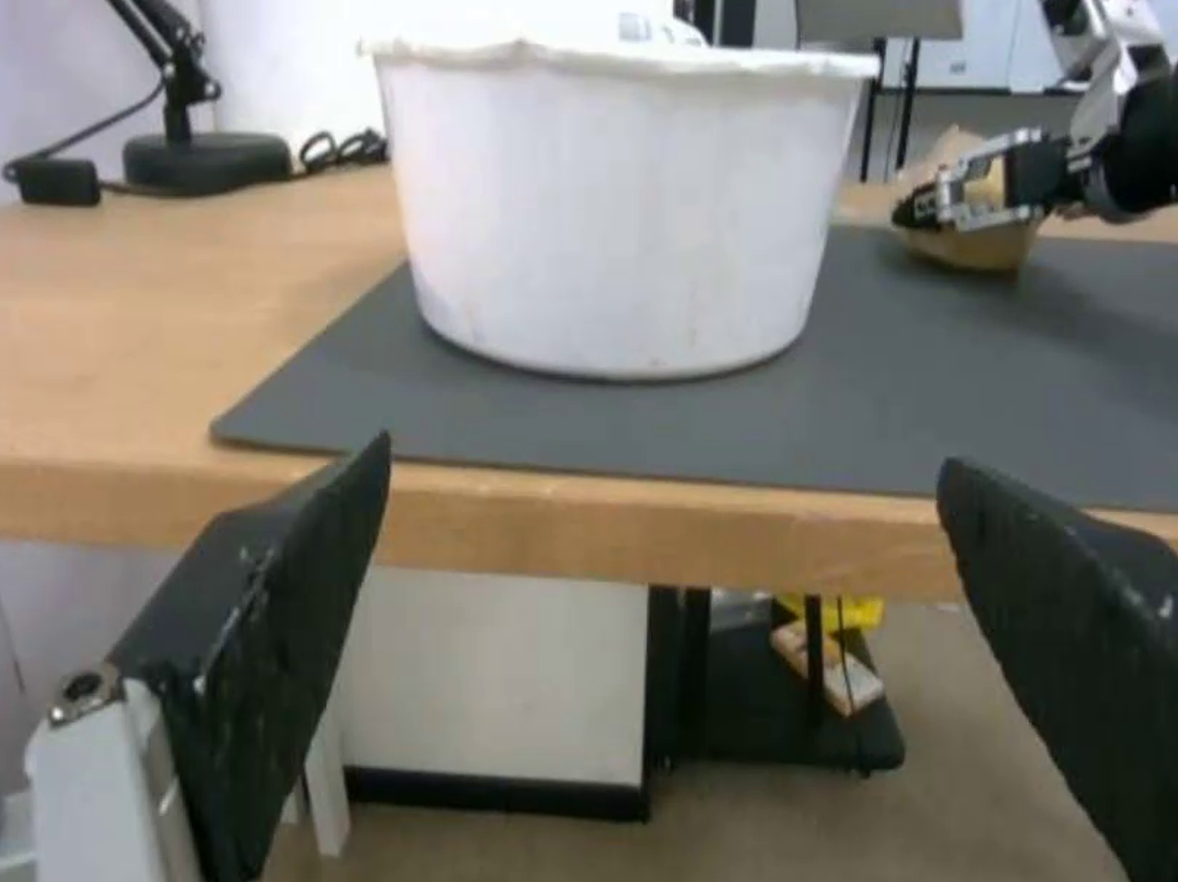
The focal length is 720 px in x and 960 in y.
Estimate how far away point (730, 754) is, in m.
1.19
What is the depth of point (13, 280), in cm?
41.5
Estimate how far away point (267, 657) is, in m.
0.09
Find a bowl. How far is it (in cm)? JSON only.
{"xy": [609, 199], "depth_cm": 26.6}
